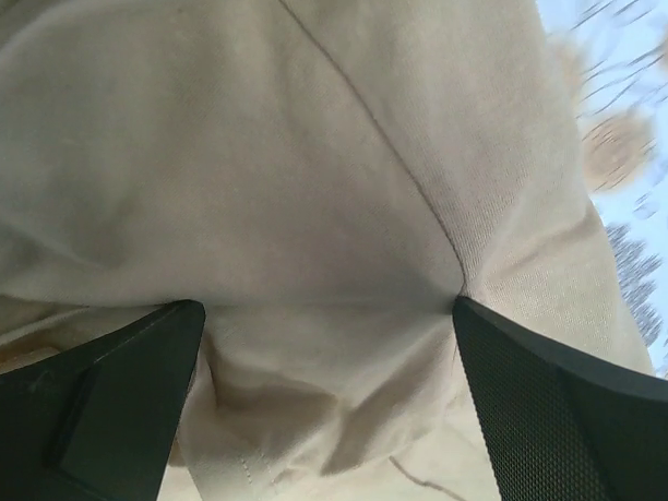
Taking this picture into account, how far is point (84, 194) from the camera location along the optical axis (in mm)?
114

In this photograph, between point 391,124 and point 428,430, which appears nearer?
point 391,124

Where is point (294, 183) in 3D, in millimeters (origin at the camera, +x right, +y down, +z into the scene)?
(-12, -19, 124)

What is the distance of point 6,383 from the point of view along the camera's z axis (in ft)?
0.234

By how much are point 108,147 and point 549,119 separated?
0.416 feet

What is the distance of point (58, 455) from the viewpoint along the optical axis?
0.071 metres

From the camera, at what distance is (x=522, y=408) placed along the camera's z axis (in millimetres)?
97

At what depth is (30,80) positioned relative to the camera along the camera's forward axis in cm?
10.2

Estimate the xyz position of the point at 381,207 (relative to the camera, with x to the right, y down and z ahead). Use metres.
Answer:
(0.014, -0.013, 0.129)

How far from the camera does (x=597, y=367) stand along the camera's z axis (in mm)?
86

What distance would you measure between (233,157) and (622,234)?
15.0cm

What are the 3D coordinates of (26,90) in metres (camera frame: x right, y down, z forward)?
(-0.075, -0.039, 0.102)

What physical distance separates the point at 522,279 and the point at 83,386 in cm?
13.6

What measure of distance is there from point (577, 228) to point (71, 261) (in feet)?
0.537

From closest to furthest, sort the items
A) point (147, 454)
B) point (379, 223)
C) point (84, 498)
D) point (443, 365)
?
1. point (84, 498)
2. point (147, 454)
3. point (379, 223)
4. point (443, 365)

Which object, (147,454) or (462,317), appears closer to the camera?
(147,454)

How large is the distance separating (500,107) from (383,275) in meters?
0.061

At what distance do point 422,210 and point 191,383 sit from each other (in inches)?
3.66

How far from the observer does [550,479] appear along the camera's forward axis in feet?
0.276

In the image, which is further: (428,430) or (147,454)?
(428,430)

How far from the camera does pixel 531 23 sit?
0.119 m

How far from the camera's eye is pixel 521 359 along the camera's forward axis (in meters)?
0.097

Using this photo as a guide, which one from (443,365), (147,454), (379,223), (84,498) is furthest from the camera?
(443,365)
